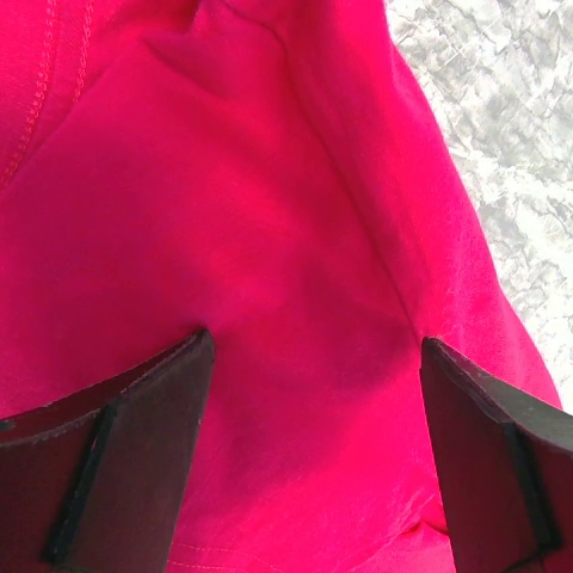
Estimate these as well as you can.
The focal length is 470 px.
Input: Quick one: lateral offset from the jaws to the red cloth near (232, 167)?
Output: Left by 2.4 centimetres.
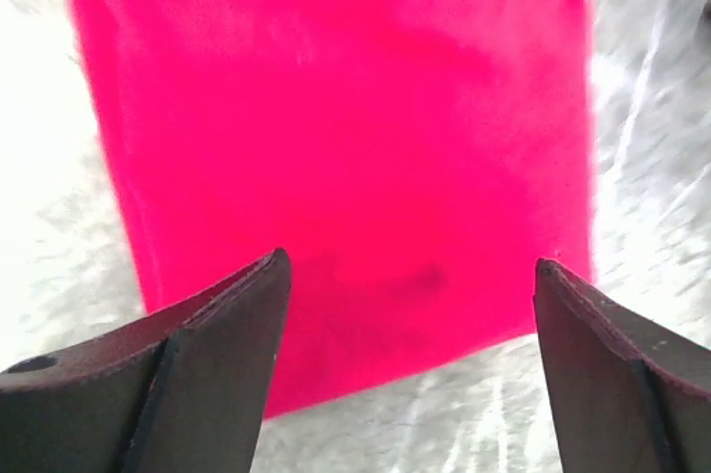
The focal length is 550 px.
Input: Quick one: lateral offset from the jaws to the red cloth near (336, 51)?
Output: Left by 3.5 centimetres.
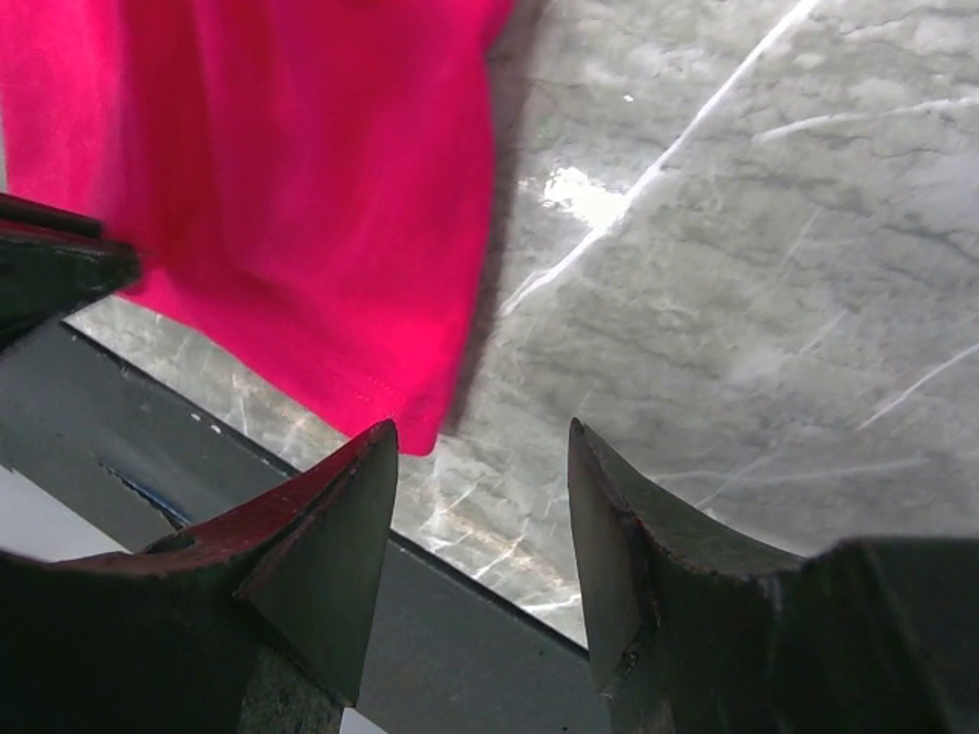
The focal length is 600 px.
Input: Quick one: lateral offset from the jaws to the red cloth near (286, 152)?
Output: Left by 5.5 centimetres.
